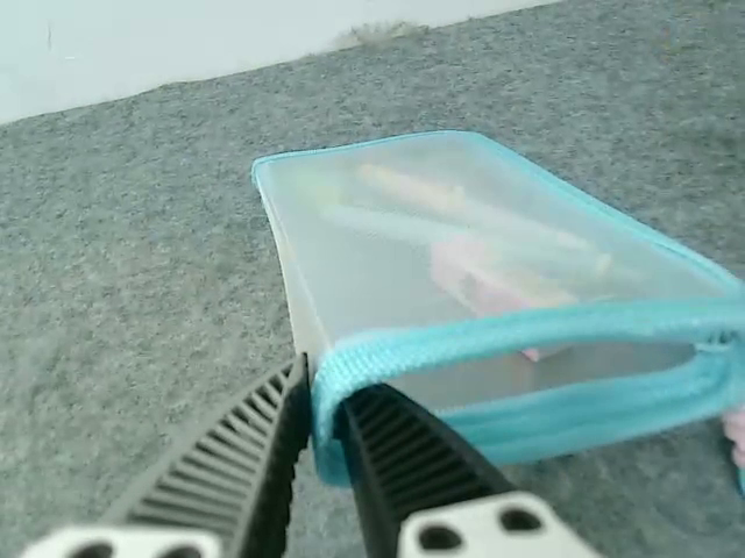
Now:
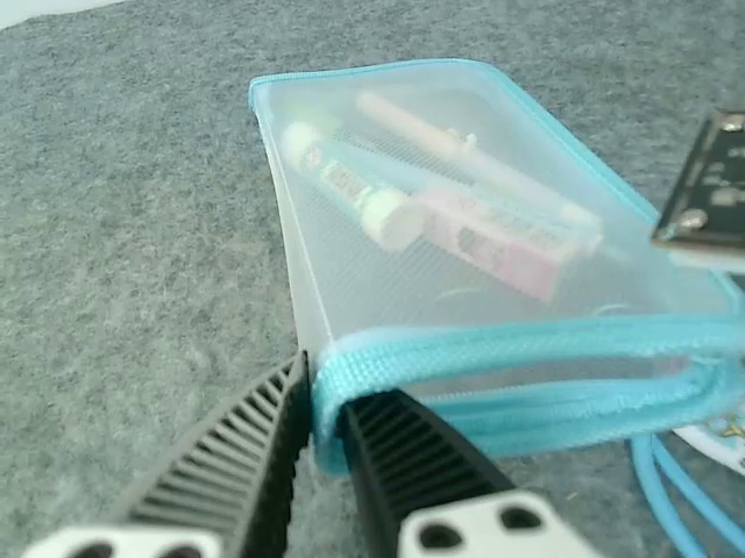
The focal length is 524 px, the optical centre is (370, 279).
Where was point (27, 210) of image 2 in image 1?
[152, 253]
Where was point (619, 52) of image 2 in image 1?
[726, 126]
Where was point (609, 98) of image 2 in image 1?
[717, 170]
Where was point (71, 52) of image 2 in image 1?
[197, 115]
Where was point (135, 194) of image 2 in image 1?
[249, 243]
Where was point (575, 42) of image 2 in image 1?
[679, 114]
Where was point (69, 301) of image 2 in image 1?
[185, 338]
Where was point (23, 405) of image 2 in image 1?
[138, 432]
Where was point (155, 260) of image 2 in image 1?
[264, 305]
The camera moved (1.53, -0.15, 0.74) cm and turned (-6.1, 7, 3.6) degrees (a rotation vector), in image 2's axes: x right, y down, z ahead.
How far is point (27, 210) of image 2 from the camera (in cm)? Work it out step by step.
Same point in image 1: (152, 253)
Lens distortion: small
With the camera's turn undone = (152, 253) rotated by (6.1, -7, -3.6) degrees = (67, 210)
Shift in x = 67 - 27 = 40 px
Pixels from centre = 67 - 370 = -303 px
Depth = (focal length · move right - pixels from centre · move ahead) / shift = (524 · 1.53 - (-303) · 0.74) / 40 = (801.72 - (-224.22)) / 40 = 1025.94 / 40 = 25.6 cm
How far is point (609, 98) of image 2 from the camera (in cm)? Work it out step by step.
Same point in image 1: (717, 170)
Lens distortion: small
With the camera's turn undone = (717, 170) rotated by (6.1, -7, -3.6) degrees = (631, 101)
Shift in x = 631 - 609 = 22 px
Pixels from centre = 631 - 370 = 261 px
Depth = (focal length · move right - pixels from centre · move ahead) / shift = (524 · 1.53 - 261 · 0.74) / 22 = (801.72 - 193.14) / 22 = 608.58 / 22 = 27.7 cm
